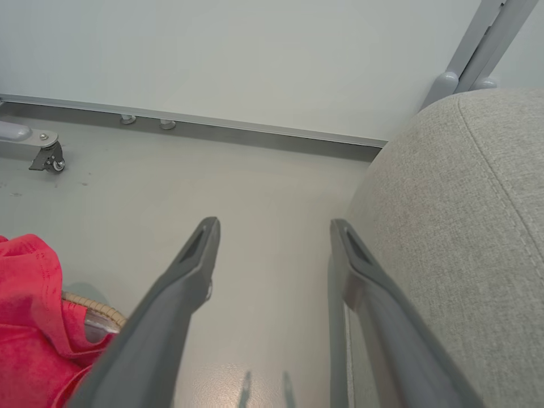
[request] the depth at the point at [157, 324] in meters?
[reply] 0.07 metres
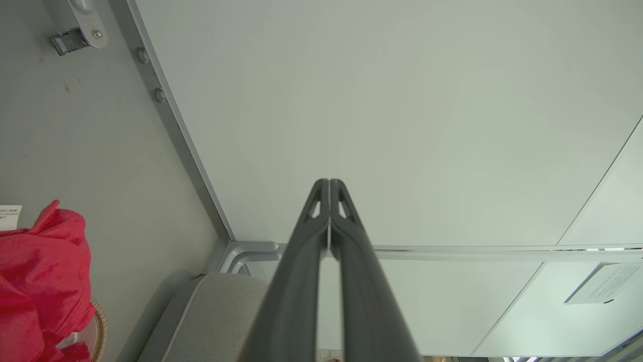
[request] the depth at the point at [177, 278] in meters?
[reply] 0.72 metres
